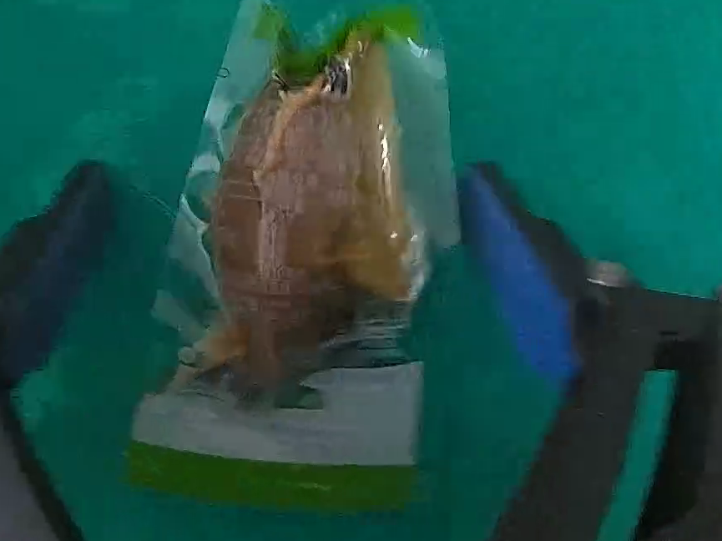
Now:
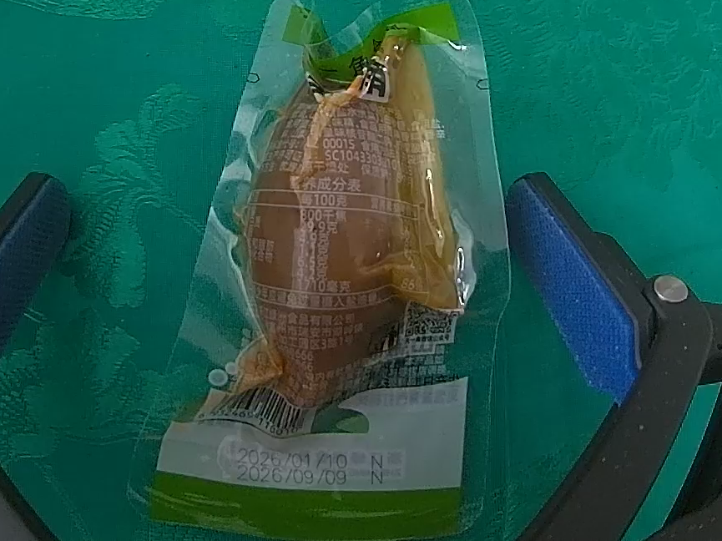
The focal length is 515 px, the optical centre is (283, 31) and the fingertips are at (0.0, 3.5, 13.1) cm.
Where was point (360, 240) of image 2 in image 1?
[317, 231]
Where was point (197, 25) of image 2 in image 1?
[173, 18]
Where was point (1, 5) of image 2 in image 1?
out of view
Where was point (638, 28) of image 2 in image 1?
[608, 26]
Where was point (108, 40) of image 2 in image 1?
[89, 31]
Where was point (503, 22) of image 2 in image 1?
[472, 19]
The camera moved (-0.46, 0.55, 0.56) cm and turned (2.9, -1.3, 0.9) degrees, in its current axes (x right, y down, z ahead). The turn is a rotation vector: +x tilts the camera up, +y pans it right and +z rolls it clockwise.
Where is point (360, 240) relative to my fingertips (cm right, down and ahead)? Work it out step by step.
In image 1: (317, 231)
Lens distortion: too large to triangulate
Estimated depth ≈ 8.5 cm
Right of the camera ≈ 1.4 cm
Down from the camera ≈ 3.7 cm
From the fingertips = (right, down, depth) - fingertips = (1.4, 3.7, 8.5) - (0.0, 3.5, 13.1) = (1.4, 0.2, -4.6) cm
Is that point where the fingertips would close? maybe
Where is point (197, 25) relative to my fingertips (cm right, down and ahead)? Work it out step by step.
In image 1: (173, 18)
Lens distortion: small
Without the rotation = (173, 18) rotated by (-2.9, 1.3, -0.9) degrees = (185, 46)
Disparity in y = 46 - 25 = 21 px
Pixels from centre = 46 - 31 = 15 px
Depth = (focal length * move down - pixels from centre * move ahead) / disparity = (515 * 0.55 - 15 * 0.56) / 21 = (283.25 - 8.4) / 21 = 274.85 / 21 = 13.1 cm
Right of the camera = (x - centre x) * depth / focal length = (197 - 283) * 13.1 / 515 = -2.2 cm
Down from the camera = (y - centre y) * depth / focal length = (25 - 31) * 13.1 / 515 = -0.2 cm
From the fingertips = (right, down, depth) - fingertips = (-2.2, -0.2, 13.1) - (0.0, 3.5, 13.1) = (-2.2, -3.7, 0.0) cm
Is that point where the fingertips would close? no
